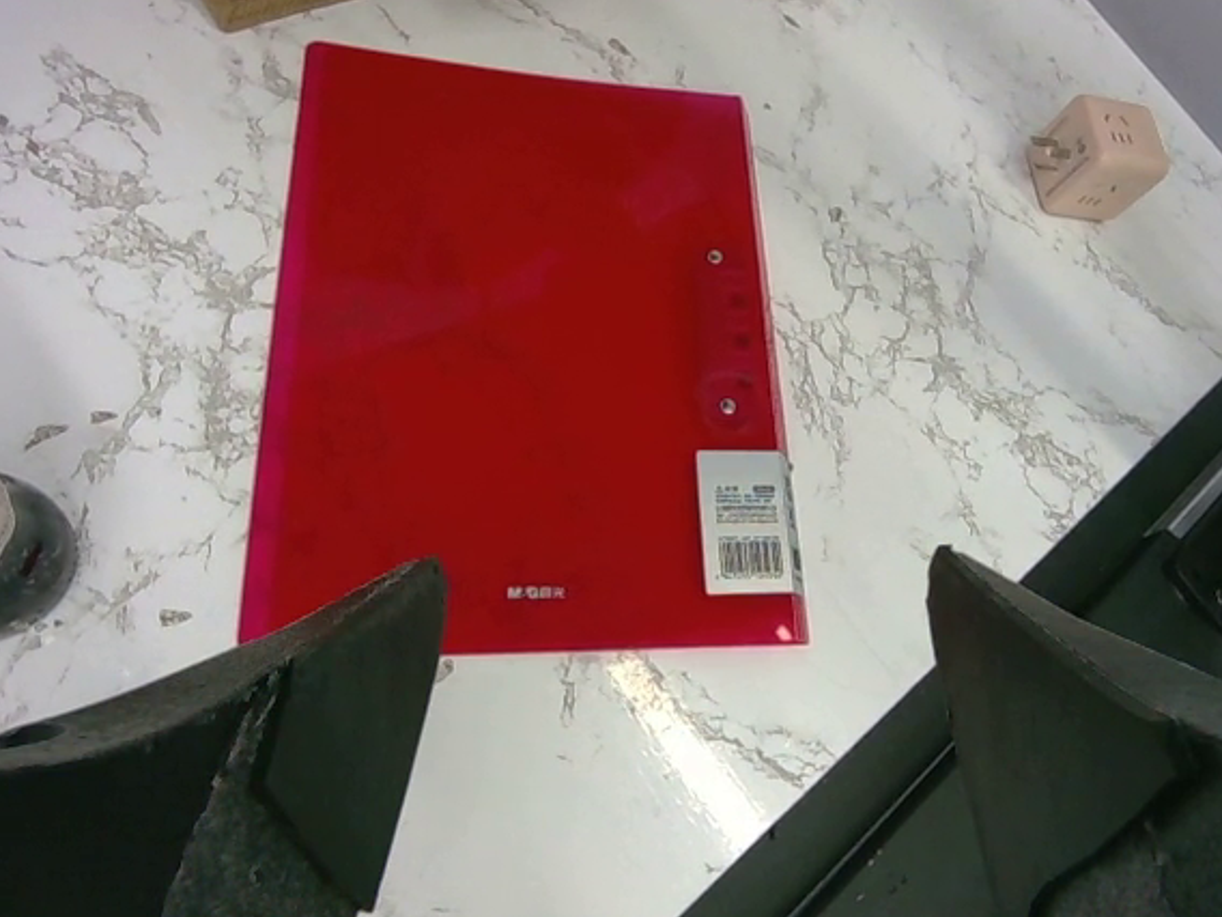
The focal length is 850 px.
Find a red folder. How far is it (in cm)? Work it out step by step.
Location: (523, 392)
Edges: (273, 342), (773, 368)
Apparent span = sqrt((773 - 273)^2 + (368 - 342)^2) = 501 px
Real span: about 23.7 cm
Distance = focal length * real span / apparent span = 850 * 23.7 / 501 = 40.2 cm
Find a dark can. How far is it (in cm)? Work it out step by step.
Location: (31, 532)
Edges: (34, 489), (34, 623)
Apparent span = 623 - 489 = 134 px
Real span: about 4.9 cm
Distance = focal length * real span / apparent span = 850 * 4.9 / 134 = 31.1 cm
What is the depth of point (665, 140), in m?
0.476
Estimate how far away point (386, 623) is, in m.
0.122
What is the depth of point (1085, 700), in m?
0.088
